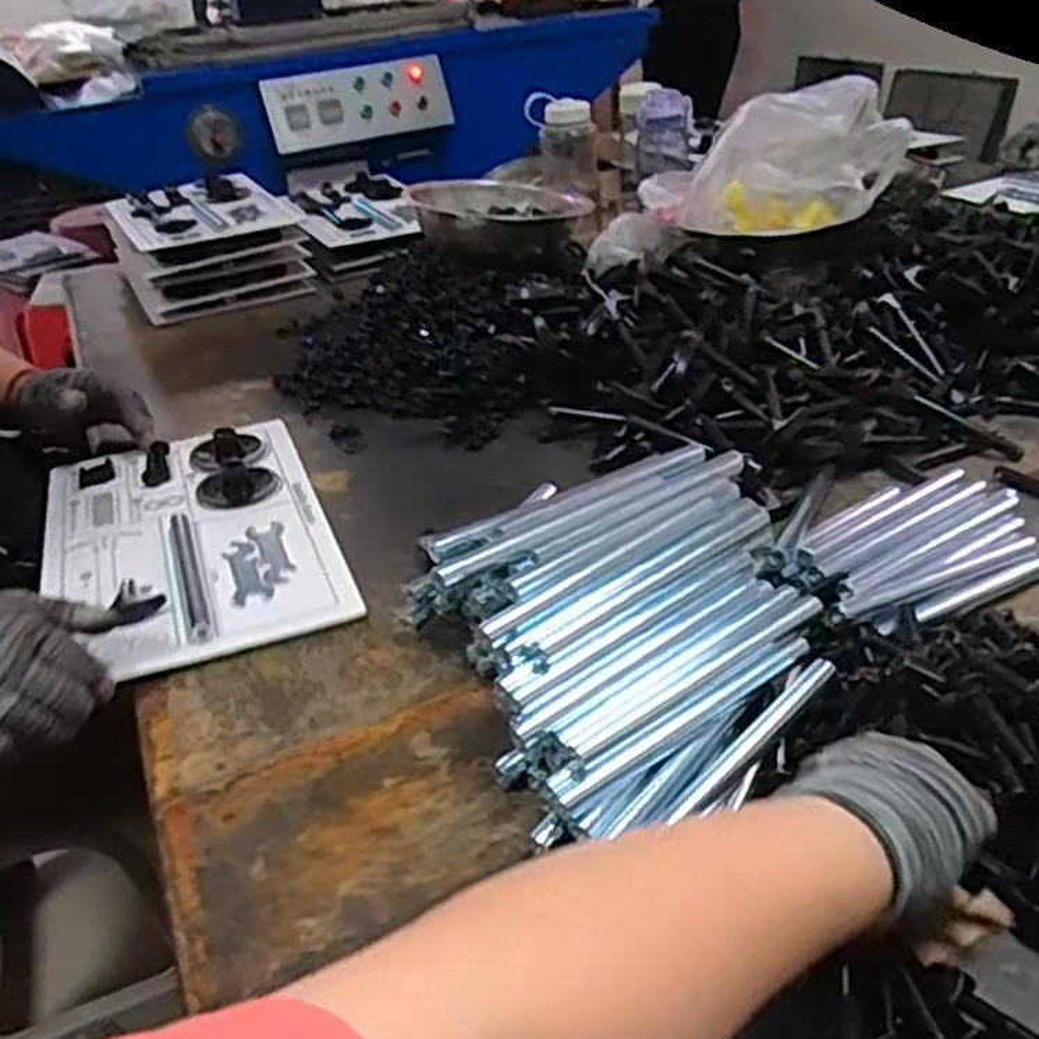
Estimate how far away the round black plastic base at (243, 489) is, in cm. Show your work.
Opposite edges: (196, 497), (277, 475)
Actual size ≈ 7.6 cm
Apparent size = √((277 − 196)² + (497 − 475)²) = 84 px
Focal length ≈ 920 px
Depth = focal length × actual size ÷ apparent size = 920 × 7.6 ÷ 84 = 83.2 cm
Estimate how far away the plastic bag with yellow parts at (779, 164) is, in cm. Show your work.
Opposite edges: (688, 186), (911, 137)
Actual size ≈ 25.3 cm
Apparent size = √((911 − 688)² + (186 − 137)²) = 228 px
Depth = focal length × actual size ÷ apparent size = 920 × 25.3 ÷ 228 = 102.1 cm
